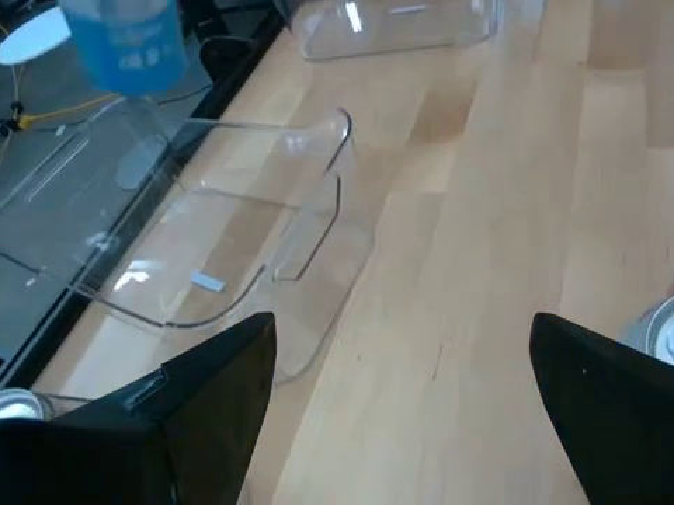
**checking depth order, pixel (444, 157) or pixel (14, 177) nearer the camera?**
pixel (444, 157)

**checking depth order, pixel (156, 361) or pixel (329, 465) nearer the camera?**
pixel (329, 465)

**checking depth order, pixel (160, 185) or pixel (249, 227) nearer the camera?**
pixel (249, 227)

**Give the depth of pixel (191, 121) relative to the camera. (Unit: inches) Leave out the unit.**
20.4

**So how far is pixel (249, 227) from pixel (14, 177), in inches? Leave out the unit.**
102.5

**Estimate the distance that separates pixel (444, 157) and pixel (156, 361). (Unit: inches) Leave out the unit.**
11.3

